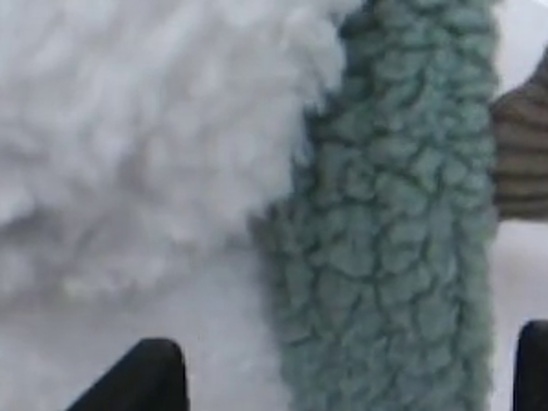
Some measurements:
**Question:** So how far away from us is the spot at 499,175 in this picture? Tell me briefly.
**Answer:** The estimated depth of the spot at 499,175 from the camera is 13.0 cm.

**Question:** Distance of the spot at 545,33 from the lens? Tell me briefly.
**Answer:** From where the picture was taken, the spot at 545,33 is about 25.9 cm away.

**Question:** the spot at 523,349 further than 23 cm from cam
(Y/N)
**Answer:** N

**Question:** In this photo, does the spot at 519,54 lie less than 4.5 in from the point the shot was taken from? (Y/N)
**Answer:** N

